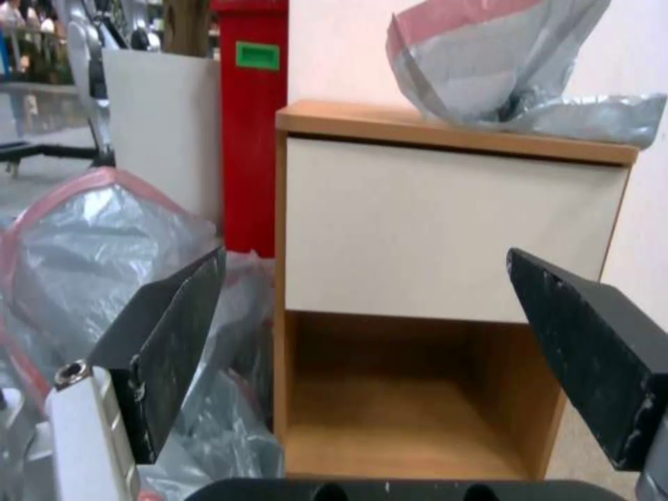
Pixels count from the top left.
sensor-to-bag at <501, 63> distance ... 12.8 inches
the point at <513, 424> farther than the point at <543, 92> by ... 6.6 inches
the point at <587, 270>/the point at <352, 52> farther from lens ... the point at <352, 52>
the bag at <501, 63> ↔ the point at <513, 424> distance ... 17.4 inches
the point at <374, 176> distance from viewpoint ... 13.8 inches
depth at the point at <198, 467> ... 14.0 inches
